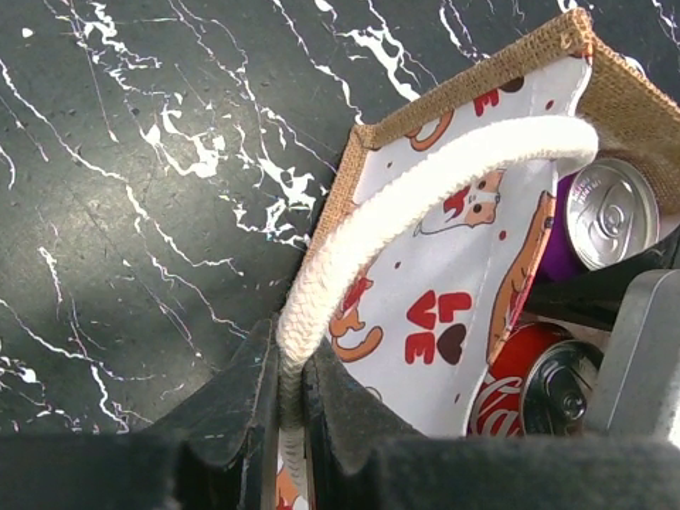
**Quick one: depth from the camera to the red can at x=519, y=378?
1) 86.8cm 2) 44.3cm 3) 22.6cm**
3) 22.6cm

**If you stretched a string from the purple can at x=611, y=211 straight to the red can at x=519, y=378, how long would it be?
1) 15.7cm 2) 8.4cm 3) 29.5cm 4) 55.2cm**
2) 8.4cm

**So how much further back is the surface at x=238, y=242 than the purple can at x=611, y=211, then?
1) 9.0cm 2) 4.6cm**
2) 4.6cm

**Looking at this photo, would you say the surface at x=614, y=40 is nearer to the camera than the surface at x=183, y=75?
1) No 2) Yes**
1) No

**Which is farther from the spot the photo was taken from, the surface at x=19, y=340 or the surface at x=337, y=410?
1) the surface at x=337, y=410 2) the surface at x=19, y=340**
2) the surface at x=19, y=340

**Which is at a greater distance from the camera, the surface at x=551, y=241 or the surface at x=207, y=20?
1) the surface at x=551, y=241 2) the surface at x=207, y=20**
2) the surface at x=207, y=20

